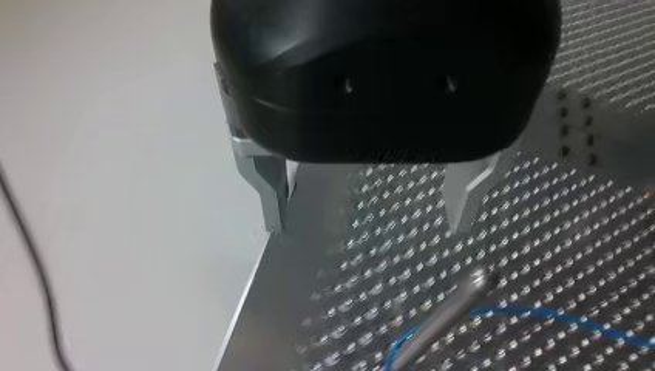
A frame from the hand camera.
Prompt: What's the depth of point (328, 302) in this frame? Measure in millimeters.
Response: About 352 millimeters.

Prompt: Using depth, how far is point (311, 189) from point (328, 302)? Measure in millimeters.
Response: About 104 millimeters.

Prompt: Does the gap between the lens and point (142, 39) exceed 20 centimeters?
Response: Yep.

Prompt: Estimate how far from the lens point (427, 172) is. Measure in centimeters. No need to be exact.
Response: About 44 centimeters.

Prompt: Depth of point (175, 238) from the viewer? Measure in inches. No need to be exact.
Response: About 14 inches.

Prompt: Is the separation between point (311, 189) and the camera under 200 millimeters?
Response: Nope.

